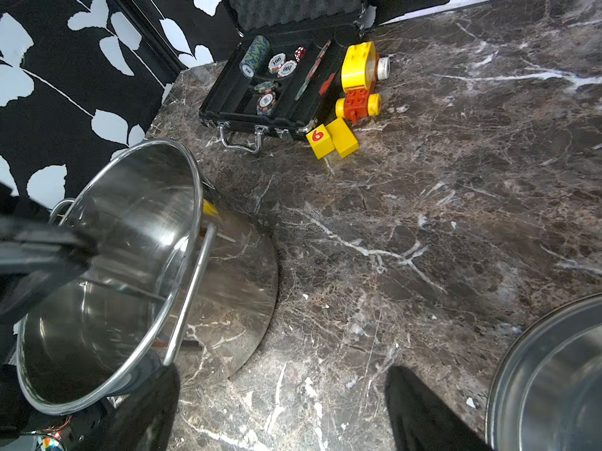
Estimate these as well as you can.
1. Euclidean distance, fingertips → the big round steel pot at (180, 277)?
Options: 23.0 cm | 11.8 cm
11.8 cm
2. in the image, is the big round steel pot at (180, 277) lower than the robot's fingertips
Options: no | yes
no
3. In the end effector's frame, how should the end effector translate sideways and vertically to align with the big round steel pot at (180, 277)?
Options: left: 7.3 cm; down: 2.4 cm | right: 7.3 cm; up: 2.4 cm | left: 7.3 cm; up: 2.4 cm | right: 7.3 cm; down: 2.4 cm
left: 7.3 cm; down: 2.4 cm
